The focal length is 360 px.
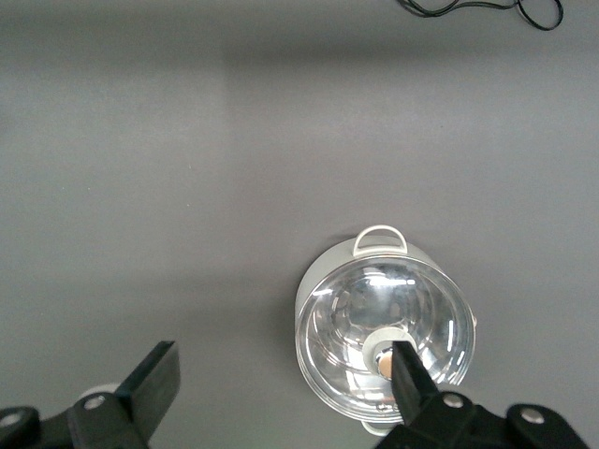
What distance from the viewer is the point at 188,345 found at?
2.040 feet

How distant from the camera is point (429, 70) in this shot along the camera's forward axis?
0.553m

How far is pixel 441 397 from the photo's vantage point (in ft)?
0.356

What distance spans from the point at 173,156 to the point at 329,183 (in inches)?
9.94

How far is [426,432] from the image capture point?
90mm

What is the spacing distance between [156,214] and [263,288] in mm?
212

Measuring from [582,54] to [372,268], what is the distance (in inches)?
18.01

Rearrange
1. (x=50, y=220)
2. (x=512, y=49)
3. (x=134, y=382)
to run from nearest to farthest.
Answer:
(x=134, y=382) → (x=512, y=49) → (x=50, y=220)

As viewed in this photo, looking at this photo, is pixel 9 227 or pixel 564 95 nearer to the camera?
pixel 564 95

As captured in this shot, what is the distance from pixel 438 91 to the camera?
1.828 ft

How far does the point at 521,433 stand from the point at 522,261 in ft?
1.945

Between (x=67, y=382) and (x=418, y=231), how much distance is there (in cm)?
66.1

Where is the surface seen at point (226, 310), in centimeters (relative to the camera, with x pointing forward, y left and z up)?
(61.2, 12.8, -14.2)

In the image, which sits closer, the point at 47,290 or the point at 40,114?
the point at 40,114

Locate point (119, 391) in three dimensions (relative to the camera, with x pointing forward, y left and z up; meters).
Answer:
(0.118, 0.060, -0.054)

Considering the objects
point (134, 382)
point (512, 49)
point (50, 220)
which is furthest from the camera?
point (50, 220)

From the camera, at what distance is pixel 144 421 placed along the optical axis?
12.1cm

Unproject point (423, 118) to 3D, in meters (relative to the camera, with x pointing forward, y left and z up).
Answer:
(0.563, -0.189, 0.168)

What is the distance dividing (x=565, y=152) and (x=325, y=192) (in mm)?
386

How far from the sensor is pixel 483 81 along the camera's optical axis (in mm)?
555

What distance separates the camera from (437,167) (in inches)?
22.60

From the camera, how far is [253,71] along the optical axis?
0.555 metres
